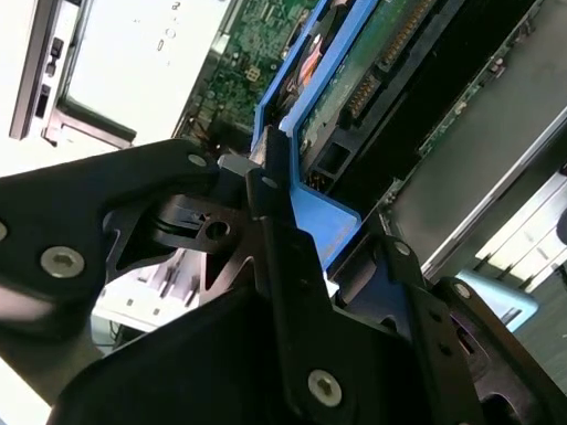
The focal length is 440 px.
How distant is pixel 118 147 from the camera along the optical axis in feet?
1.016

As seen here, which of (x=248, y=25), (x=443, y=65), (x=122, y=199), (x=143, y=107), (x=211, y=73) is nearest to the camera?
(x=122, y=199)

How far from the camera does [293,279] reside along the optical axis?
3.39 inches

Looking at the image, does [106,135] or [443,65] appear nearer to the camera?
[443,65]

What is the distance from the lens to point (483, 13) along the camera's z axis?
0.115 meters

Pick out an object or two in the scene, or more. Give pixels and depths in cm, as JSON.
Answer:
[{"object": "blue bracket", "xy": [317, 221], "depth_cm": 13.6}]

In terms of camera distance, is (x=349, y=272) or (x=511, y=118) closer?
(x=349, y=272)

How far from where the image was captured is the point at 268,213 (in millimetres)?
106

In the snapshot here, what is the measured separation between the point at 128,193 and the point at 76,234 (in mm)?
17

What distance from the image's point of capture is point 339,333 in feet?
0.278

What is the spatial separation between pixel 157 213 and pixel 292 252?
3.4cm

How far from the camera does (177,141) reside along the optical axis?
0.114m

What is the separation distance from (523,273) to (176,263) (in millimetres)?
468

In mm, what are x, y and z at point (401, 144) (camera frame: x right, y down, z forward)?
(36, -21, 134)

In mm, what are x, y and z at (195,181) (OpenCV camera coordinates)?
(-21, -7, 106)

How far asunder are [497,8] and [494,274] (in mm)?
553

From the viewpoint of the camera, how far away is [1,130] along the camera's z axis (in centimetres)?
30.1

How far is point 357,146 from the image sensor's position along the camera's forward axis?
0.136 m
